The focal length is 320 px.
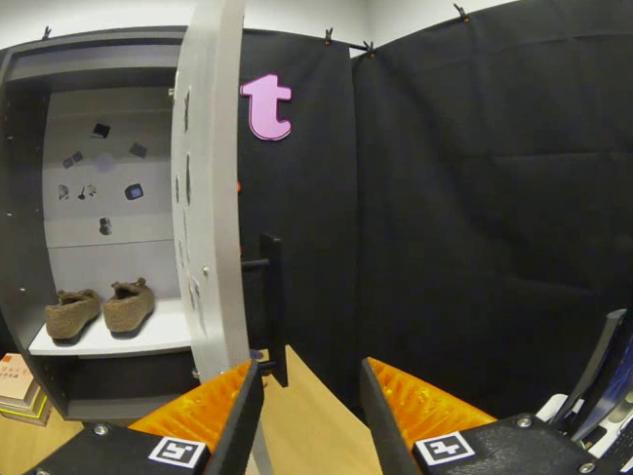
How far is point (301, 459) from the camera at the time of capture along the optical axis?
48.9 centimetres

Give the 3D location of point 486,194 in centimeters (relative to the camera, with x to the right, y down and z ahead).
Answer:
(44.1, -12.5, 74.2)

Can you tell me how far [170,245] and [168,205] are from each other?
11.2cm

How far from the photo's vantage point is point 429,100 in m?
0.832

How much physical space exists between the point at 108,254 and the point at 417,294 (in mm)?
880

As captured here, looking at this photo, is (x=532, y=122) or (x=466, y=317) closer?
(x=532, y=122)

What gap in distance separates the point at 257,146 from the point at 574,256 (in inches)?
36.78

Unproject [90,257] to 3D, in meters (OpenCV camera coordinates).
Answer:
(-0.538, 0.057, 0.624)

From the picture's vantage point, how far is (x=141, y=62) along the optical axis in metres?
0.396

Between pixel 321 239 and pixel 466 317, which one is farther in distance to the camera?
pixel 321 239

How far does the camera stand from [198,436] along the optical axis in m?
0.082

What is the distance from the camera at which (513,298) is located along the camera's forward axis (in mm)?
695

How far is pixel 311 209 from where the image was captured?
1.027 meters

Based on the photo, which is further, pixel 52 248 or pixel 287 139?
pixel 287 139

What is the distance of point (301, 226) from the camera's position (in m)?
1.025

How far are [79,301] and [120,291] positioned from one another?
0.103 m

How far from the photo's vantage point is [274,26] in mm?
925

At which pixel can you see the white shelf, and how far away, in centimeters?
[114, 341], 47.3 centimeters
